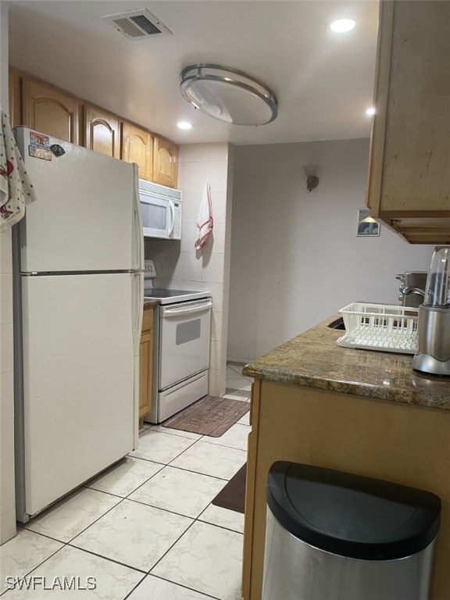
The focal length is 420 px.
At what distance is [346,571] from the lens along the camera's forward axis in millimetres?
922

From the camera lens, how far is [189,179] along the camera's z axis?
3.69 metres

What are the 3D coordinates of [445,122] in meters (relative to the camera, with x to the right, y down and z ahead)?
(0.59, -0.48, 1.12)

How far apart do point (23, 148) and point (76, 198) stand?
1.06ft

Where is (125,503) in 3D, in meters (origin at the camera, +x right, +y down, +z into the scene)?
(-0.51, 1.04, 2.14)

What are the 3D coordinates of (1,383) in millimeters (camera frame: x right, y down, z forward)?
(-942, 350, 1761)

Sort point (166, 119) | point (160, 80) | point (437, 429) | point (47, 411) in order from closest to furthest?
point (437, 429)
point (47, 411)
point (160, 80)
point (166, 119)

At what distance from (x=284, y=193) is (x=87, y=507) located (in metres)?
3.43

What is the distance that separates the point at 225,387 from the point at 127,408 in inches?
65.9

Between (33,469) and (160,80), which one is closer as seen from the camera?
(33,469)

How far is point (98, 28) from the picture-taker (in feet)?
5.95

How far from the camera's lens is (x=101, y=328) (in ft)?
7.28

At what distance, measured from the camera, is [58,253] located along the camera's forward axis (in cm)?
192

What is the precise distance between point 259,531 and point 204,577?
0.47m

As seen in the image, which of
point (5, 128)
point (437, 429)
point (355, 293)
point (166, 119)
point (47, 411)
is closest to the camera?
point (437, 429)

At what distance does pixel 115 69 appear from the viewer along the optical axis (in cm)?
221

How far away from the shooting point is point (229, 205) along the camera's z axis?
3.71 m

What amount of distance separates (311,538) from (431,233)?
5.51ft

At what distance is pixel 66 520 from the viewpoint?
1.98m

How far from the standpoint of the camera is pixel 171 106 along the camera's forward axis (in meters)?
2.72

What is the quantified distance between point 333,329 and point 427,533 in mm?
1242

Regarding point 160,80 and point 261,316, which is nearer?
point 160,80
